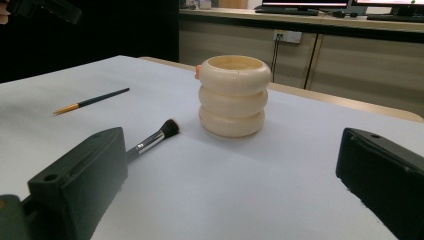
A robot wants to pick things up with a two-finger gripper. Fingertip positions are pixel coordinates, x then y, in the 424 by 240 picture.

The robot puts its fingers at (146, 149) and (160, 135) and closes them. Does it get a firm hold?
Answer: No

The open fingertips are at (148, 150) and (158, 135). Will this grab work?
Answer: No

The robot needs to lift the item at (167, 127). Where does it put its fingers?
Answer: [[138, 137], [167, 149]]

